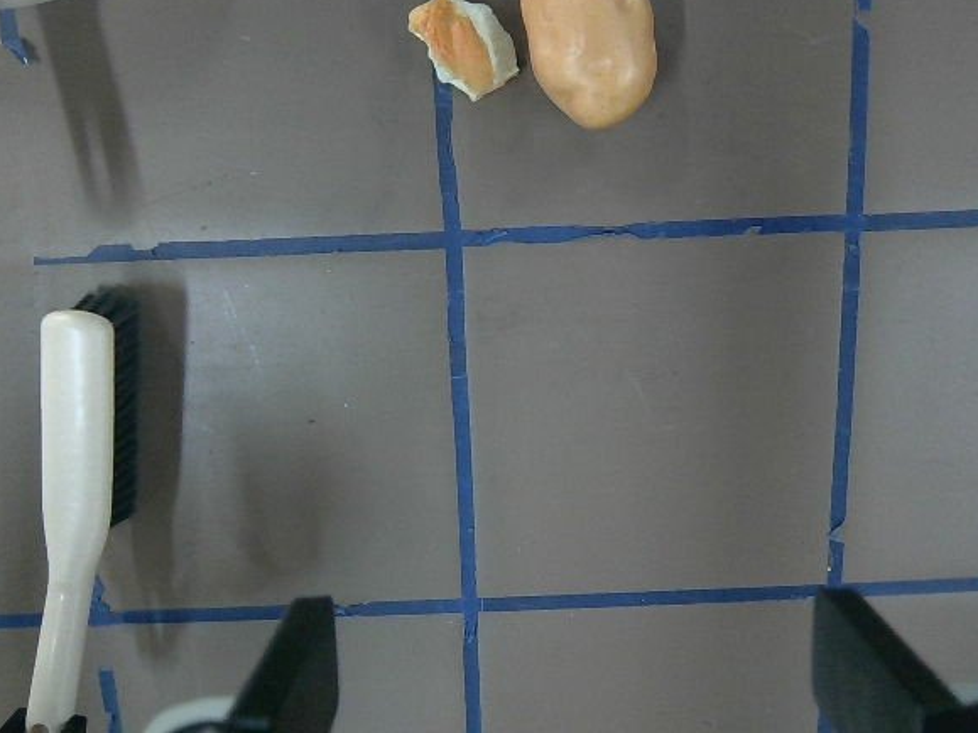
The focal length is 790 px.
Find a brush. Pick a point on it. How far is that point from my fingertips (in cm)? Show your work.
Where the fingertips would meet: pixel (567, 610), depth: about 16.0 cm
Brush: pixel (88, 340), depth: about 43.9 cm
Ahead = object depth - fingertip depth = 43.9 - 16.0 = 27.9 cm
Right of the fingertips: about -24.7 cm
Down from the fingertips: about -5.1 cm
Total distance = sqrt(ahead^2 + right^2 + down^2) = sqrt(27.9^2 + (-24.7)^2 + (-5.1)^2) = 37.6 cm
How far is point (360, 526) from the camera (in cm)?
50.1
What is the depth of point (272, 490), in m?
0.50
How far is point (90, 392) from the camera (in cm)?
44.3
